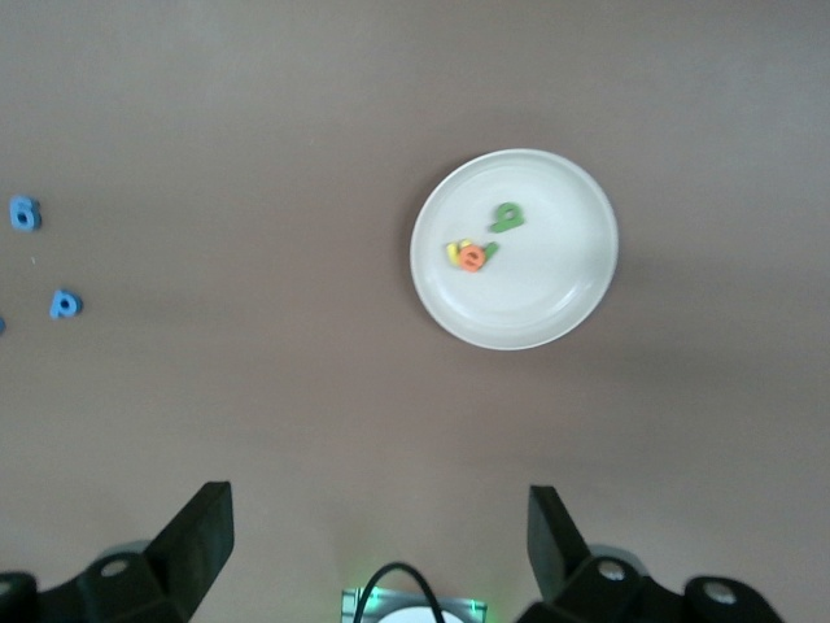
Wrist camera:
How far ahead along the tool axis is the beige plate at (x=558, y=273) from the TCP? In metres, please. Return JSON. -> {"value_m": 0.355}
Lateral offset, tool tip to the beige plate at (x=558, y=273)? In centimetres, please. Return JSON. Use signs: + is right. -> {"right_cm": 15.7}
